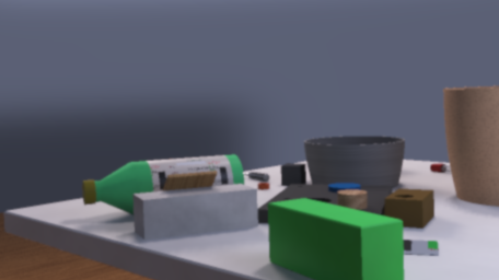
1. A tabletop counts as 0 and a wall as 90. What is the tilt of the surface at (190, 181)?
about 46°
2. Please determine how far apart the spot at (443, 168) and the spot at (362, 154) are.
about 235 mm
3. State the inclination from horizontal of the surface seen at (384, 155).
about 83°
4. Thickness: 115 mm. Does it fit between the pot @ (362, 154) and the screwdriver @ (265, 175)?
no
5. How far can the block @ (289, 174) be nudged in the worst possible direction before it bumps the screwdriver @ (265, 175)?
about 32 mm
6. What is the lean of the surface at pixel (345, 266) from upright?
about 0°
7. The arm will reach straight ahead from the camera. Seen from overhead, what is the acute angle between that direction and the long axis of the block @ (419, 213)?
about 25°
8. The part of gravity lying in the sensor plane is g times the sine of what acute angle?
about 85°
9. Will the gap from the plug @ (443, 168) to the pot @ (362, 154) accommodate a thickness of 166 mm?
no
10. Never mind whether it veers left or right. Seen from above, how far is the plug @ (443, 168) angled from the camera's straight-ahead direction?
about 39°
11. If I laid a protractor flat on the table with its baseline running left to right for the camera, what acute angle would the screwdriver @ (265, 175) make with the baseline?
about 54°
